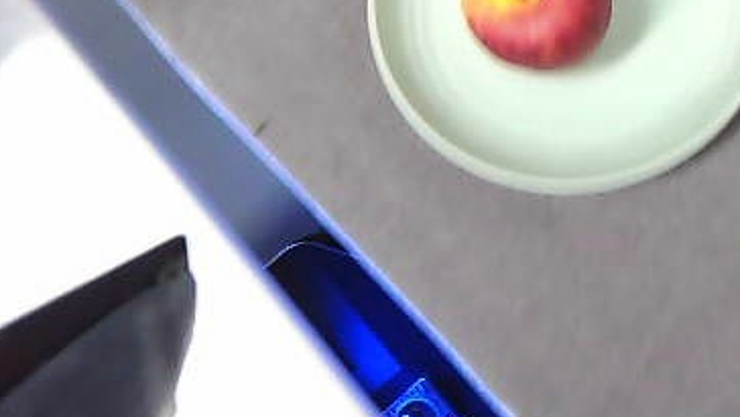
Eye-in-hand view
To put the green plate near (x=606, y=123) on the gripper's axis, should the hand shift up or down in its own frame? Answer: down
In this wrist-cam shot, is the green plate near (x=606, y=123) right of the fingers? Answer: Yes.
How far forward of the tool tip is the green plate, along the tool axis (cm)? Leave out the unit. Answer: 29.7
